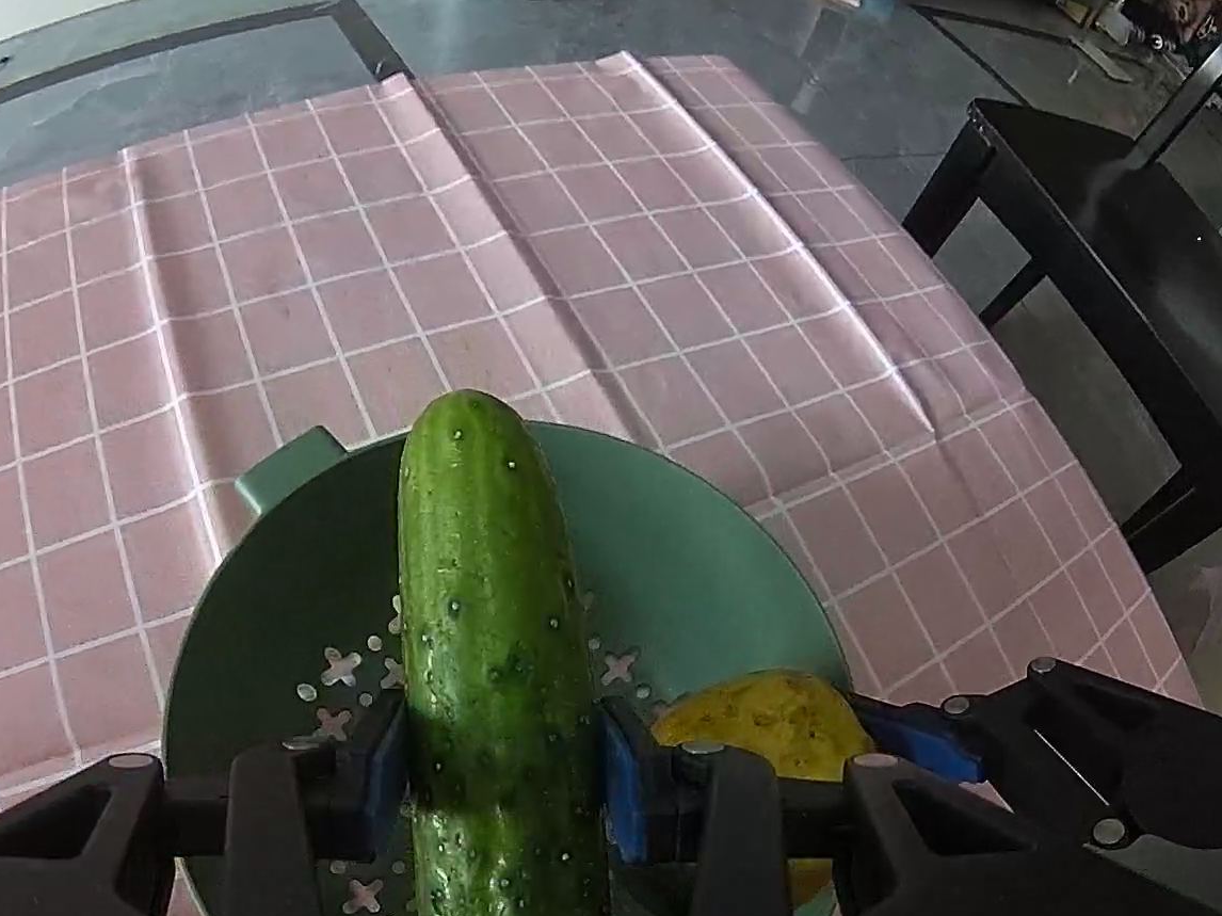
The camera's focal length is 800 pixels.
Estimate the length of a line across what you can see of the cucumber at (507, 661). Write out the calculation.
Physical size ≈ 3.1 cm
Edges: (405, 667), (586, 657)
Size in the image = sqrt((586 - 405)^2 + (667 - 657)^2) = 181 px
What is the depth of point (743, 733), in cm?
17.4
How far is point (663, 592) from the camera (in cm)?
27.6
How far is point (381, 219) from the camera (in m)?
0.387
